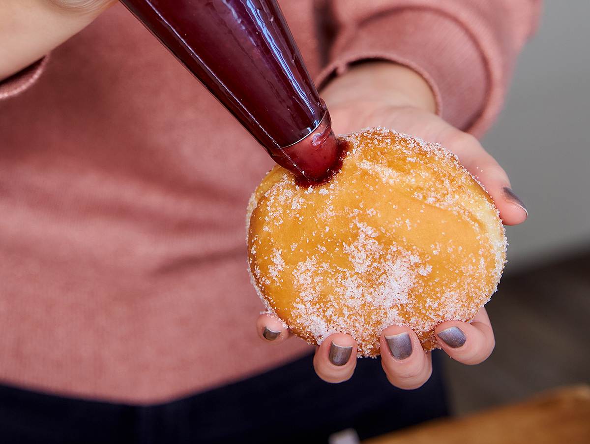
| the jam-filled doughnut located at <376, 243> width (real) | 3.5 inches |
| depth to the jam-filled doughnut located at <376, 243> | 10.7 inches |
